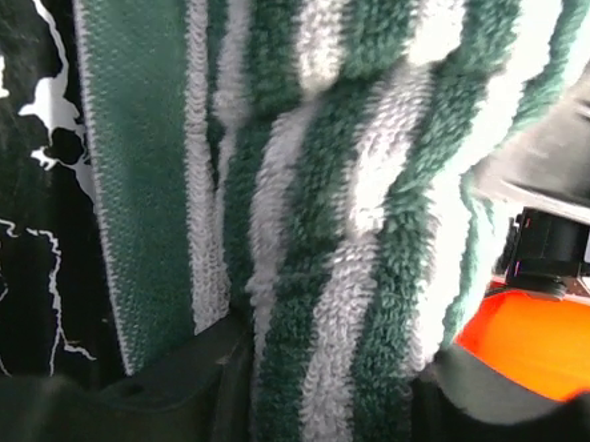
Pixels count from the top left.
Give the depth of the spot at (296, 261) relative to the camera. (in m) Return JSON.
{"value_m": 0.095}

Give the depth of the spot at (237, 205) relative to the camera. (in m) Return JSON.
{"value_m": 0.100}

Give the depth of the spot at (164, 79) relative to the camera. (in m) Return JSON.
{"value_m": 0.093}

Give the depth of the spot at (476, 33) relative to the camera. (in m) Return JSON.
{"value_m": 0.083}

Give the depth of the spot at (175, 179) relative to the camera. (in m) Return JSON.
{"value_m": 0.101}

Give the depth of the spot at (388, 127) relative to the camera. (in m) Return JSON.
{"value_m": 0.086}

What's the as-the-crow-flies distance from the spot at (175, 179) to the spot at (296, 261) in m? Return JSON.
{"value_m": 0.028}

Along the viewing direction, how far away is the spot at (510, 199) in m? Return JSON.
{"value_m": 0.113}

